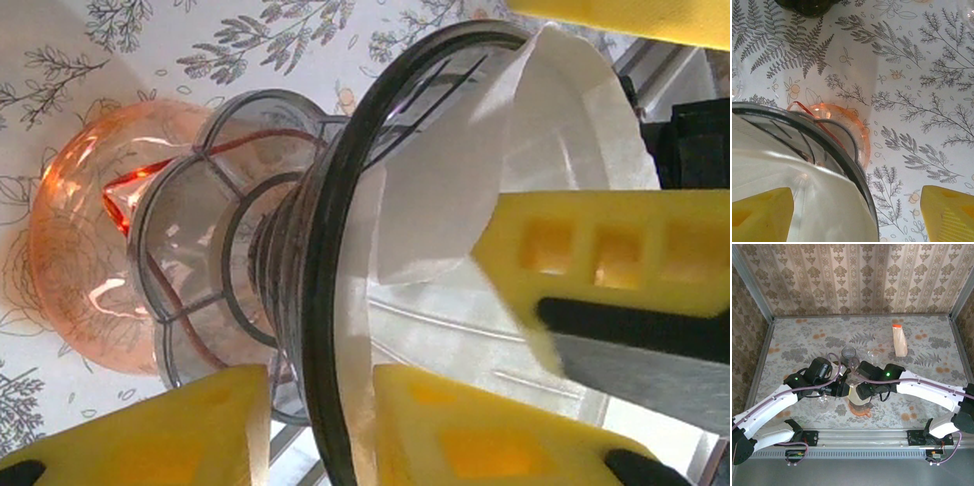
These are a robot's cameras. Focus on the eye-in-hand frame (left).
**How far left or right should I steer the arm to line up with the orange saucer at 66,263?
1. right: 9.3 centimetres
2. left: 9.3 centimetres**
2

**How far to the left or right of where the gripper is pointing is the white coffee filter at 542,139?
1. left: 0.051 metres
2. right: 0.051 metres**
2

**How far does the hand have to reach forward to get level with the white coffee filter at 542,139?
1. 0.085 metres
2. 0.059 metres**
2

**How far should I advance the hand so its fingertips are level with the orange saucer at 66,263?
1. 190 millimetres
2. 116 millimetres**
2

